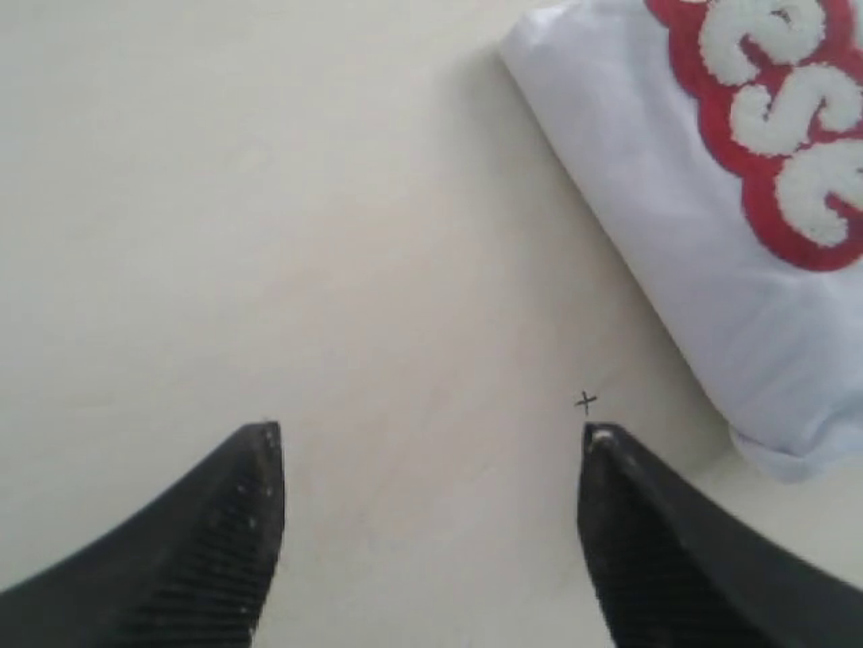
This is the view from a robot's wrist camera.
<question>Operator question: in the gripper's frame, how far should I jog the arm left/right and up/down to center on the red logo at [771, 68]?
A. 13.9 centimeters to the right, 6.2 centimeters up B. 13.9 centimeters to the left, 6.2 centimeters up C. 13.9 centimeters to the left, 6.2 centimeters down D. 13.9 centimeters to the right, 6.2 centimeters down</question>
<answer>A.</answer>
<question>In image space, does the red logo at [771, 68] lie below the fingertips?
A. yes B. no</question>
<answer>B.</answer>
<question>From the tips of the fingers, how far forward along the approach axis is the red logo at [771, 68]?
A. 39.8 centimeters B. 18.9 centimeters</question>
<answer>B.</answer>
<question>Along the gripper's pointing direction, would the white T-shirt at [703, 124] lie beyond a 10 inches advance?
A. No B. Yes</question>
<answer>A.</answer>
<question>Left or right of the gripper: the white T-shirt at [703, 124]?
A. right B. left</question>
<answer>A.</answer>
